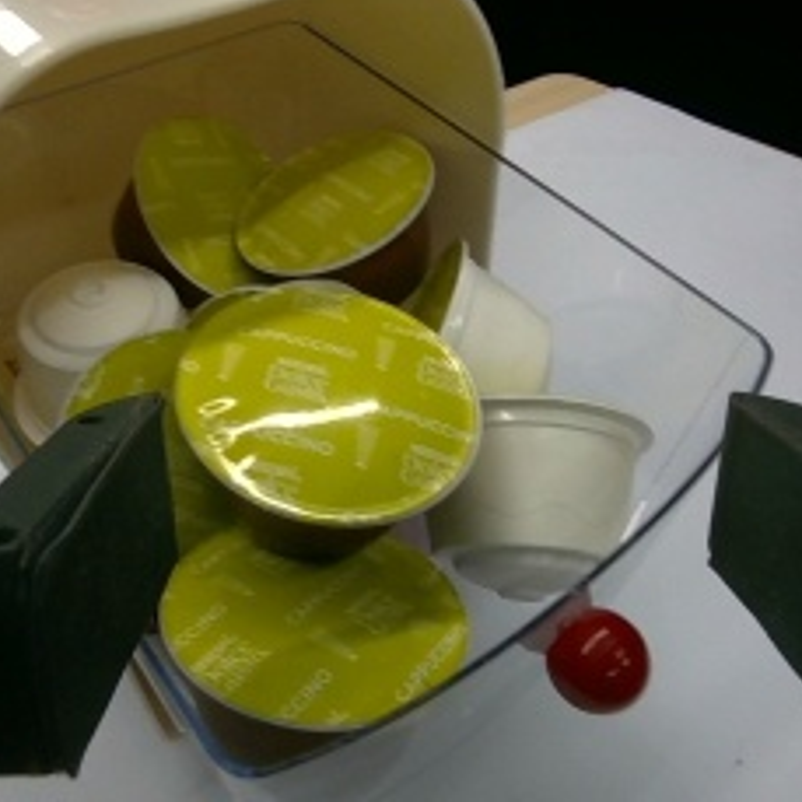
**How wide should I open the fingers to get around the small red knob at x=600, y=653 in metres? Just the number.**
0.015

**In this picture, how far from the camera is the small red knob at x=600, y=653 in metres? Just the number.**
0.124

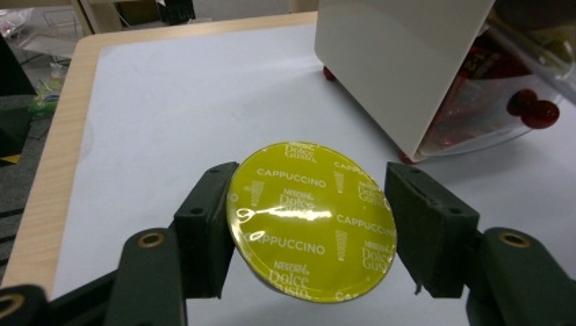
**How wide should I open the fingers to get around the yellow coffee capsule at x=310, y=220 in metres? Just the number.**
0.049

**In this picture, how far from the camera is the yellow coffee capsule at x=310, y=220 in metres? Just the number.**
0.084

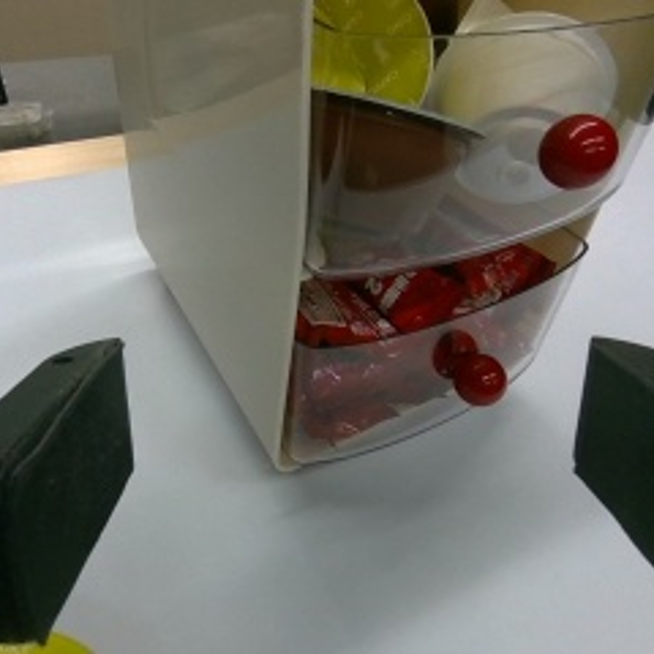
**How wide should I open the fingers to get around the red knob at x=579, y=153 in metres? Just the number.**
0.017

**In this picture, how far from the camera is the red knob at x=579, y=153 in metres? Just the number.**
0.133

